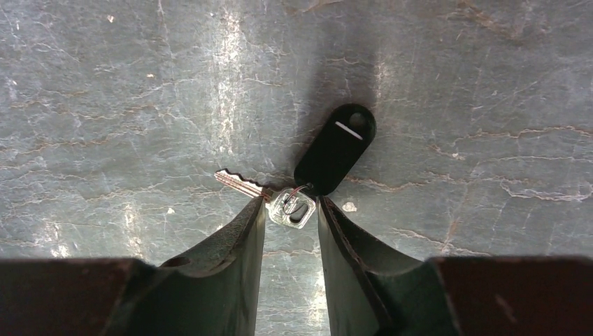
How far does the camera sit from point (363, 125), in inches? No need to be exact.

The camera is 5 in from point (363, 125).

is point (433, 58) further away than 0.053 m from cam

Yes

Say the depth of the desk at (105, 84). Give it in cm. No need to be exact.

14 cm or so.

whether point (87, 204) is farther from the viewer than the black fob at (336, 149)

Yes

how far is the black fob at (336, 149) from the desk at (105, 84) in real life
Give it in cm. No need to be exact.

Straight line: 11 cm.

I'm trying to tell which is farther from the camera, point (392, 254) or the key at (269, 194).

It's the key at (269, 194).

